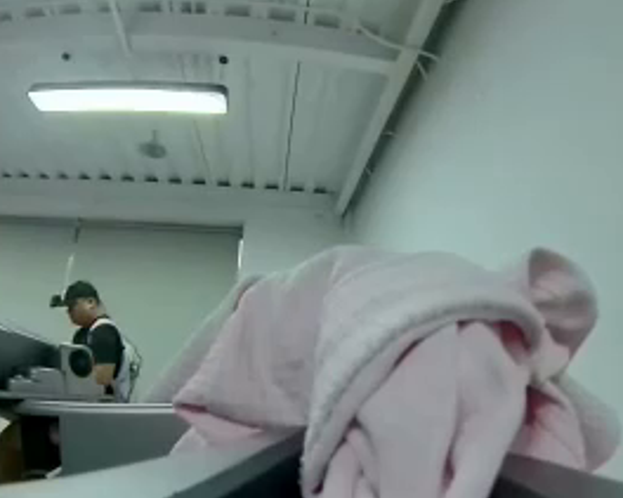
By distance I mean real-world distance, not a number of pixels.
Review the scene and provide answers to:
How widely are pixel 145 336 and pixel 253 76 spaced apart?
2.609 meters

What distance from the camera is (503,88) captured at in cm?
110.7

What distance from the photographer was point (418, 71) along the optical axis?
6.689ft

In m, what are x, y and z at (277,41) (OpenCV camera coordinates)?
(-0.213, -1.107, 1.772)

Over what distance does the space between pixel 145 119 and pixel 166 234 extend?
1358mm

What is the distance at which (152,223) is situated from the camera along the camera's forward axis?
3.665 m

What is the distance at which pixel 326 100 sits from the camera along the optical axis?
2.500m

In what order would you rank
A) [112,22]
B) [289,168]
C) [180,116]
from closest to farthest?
[112,22]
[180,116]
[289,168]

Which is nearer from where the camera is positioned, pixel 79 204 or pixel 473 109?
pixel 473 109

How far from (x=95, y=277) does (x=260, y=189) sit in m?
1.910

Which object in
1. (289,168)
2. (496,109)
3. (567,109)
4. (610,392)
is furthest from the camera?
(289,168)

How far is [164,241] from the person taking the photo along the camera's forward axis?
145.43 inches

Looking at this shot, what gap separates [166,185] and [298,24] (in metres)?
2.398

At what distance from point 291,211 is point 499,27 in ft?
9.484

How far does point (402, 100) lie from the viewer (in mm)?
2344

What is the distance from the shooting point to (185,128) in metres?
2.817

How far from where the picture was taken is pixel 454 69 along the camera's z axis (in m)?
1.540

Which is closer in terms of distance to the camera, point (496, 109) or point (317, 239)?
point (496, 109)

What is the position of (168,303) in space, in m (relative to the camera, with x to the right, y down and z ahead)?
(-1.443, 0.539, 3.545)

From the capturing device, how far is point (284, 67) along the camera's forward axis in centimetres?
219.3

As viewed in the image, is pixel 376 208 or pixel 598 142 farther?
pixel 376 208

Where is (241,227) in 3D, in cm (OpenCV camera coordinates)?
(-73.7, -22.2, 378.4)

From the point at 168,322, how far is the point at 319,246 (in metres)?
1.708
